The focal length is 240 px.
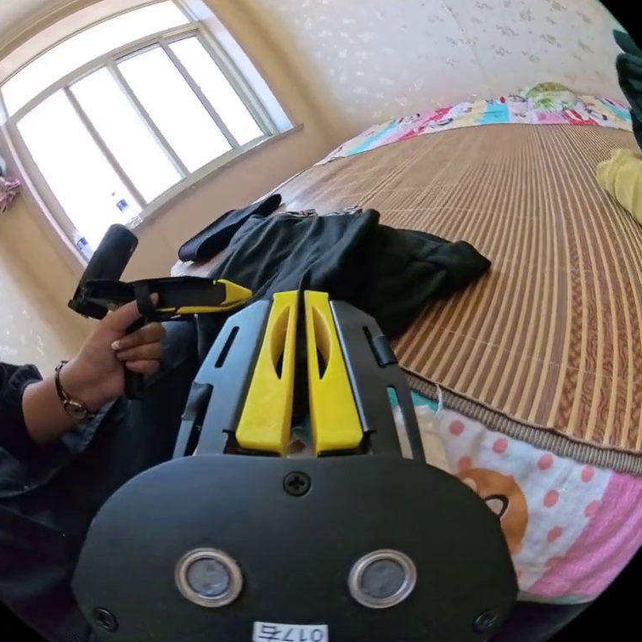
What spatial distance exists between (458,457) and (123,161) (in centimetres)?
224.8

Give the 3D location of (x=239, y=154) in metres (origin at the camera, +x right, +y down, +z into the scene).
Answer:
(-0.633, -1.327, 1.548)

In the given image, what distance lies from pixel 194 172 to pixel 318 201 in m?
1.53

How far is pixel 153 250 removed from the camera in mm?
1405

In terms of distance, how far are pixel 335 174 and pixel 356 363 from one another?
1.00 m

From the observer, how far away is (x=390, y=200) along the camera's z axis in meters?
0.46

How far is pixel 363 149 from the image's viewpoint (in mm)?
1069

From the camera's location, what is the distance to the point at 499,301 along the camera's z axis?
0.660 ft

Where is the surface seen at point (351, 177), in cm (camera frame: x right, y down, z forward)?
(11.8, -49.1, 73.1)

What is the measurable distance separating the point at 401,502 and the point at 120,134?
2.33 m

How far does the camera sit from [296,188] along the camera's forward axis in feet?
3.27

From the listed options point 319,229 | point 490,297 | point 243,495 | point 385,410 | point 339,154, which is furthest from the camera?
point 339,154

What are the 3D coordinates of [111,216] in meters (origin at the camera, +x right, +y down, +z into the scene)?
(-1.489, -0.725, 1.178)

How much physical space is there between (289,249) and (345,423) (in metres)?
0.37

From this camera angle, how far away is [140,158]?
1.21 metres

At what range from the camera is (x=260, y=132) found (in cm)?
181.1

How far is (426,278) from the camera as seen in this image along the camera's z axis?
0.23m

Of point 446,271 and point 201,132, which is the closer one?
point 446,271

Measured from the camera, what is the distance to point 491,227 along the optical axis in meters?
0.27

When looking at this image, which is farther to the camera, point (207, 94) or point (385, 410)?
point (207, 94)

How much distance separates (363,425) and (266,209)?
0.96 meters

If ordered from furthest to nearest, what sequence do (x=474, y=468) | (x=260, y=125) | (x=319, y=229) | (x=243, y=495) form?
(x=260, y=125)
(x=319, y=229)
(x=474, y=468)
(x=243, y=495)
